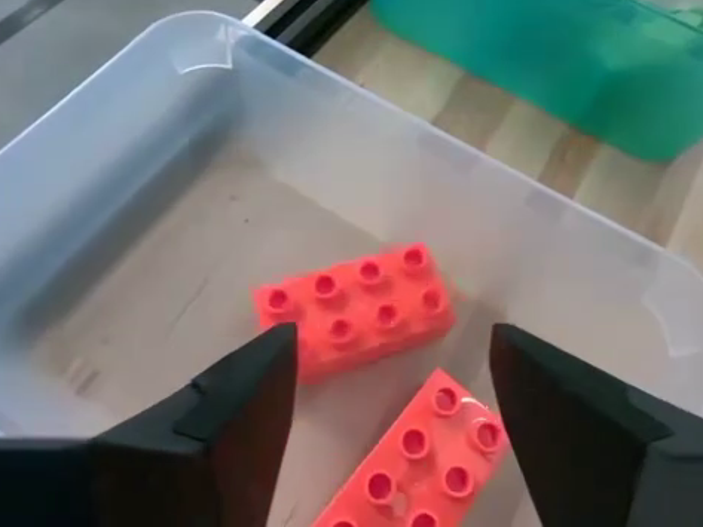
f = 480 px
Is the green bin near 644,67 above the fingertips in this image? yes
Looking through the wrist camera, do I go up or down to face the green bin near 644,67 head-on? up
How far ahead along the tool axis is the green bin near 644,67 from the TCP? 10.6 centimeters
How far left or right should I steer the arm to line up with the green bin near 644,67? 10.2 centimeters right
